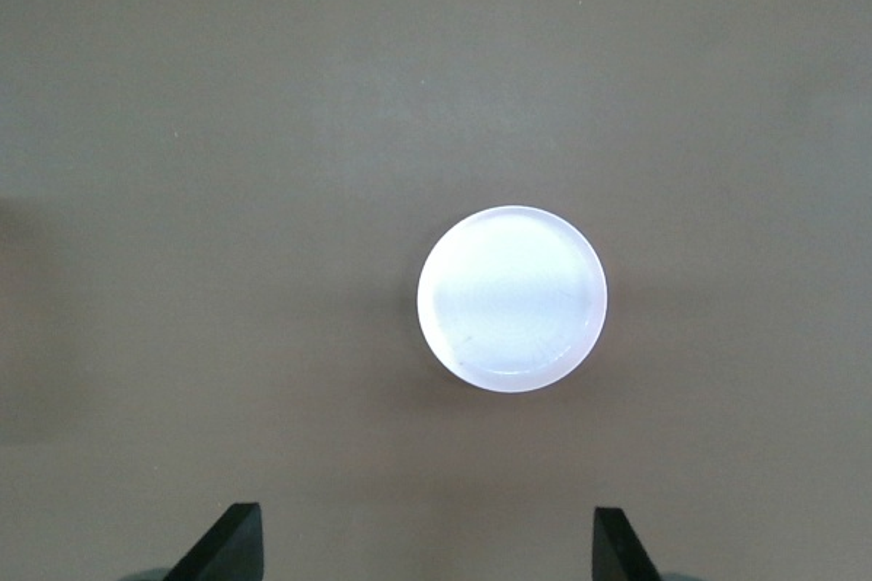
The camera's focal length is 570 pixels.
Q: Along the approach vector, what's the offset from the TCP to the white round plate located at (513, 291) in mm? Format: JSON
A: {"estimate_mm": 406}
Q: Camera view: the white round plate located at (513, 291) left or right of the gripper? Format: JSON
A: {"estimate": "right"}
